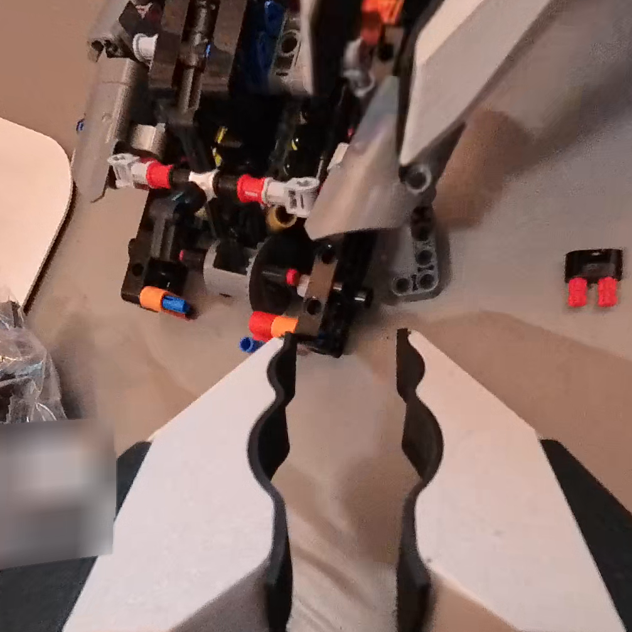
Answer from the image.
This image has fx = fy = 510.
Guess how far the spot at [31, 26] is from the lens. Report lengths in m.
0.277 m
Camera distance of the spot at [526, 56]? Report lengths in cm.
17.9 cm
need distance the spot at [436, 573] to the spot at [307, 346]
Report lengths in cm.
10.3 cm
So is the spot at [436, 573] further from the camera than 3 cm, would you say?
yes
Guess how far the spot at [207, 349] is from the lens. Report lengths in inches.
7.7 in
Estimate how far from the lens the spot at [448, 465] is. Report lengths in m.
0.083 m
